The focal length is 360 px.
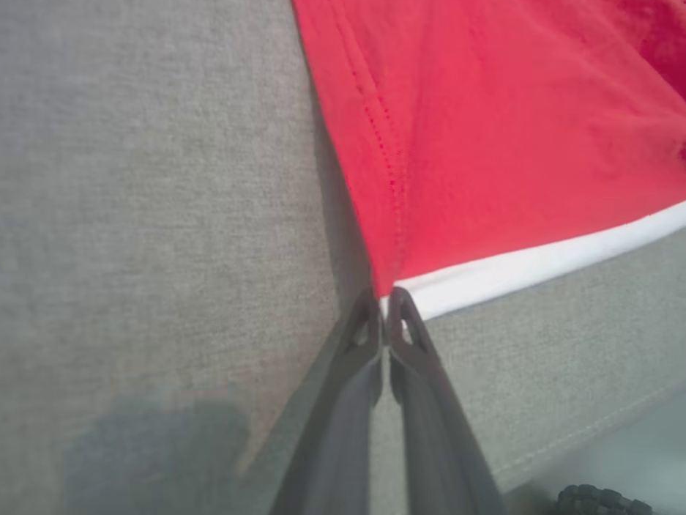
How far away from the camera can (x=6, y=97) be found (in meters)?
0.095

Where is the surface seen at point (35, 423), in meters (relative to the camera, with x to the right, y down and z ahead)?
(-0.067, 0.036, 0.083)

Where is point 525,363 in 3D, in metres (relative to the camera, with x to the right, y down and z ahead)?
(0.074, 0.043, 0.136)

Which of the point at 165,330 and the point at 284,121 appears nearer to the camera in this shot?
the point at 165,330

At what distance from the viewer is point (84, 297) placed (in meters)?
0.091

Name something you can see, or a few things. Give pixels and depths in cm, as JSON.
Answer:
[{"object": "leg hem", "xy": [386, 300], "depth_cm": 10.6}]

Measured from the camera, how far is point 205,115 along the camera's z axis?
0.111 metres

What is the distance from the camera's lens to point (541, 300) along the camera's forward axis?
14.5 centimetres

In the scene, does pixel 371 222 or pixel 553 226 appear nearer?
pixel 371 222

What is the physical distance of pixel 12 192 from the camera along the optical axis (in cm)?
9.0

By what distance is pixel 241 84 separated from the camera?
11.7cm

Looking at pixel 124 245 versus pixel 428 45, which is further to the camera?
pixel 428 45

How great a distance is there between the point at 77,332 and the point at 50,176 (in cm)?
3.8

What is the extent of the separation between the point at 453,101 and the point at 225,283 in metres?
0.108

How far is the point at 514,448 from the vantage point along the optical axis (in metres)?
0.127

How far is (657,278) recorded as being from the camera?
181mm

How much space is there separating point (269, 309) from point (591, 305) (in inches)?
5.84

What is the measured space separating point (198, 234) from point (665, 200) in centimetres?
22.4
